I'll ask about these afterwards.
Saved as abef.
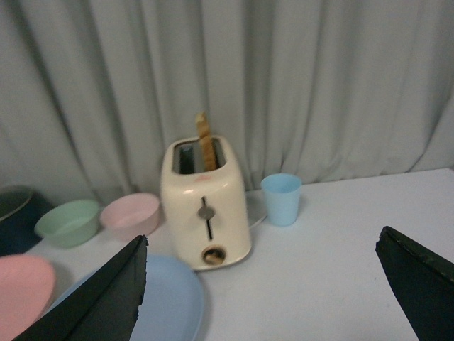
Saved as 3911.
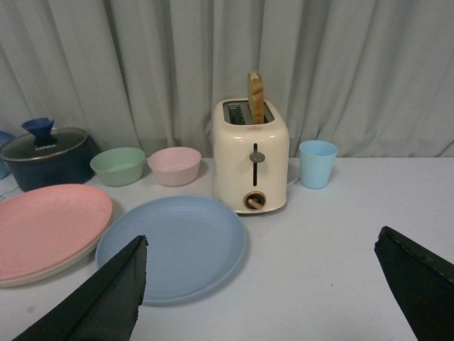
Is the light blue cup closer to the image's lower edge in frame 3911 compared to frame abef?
no
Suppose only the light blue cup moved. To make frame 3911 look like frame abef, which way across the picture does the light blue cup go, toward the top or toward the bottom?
toward the bottom
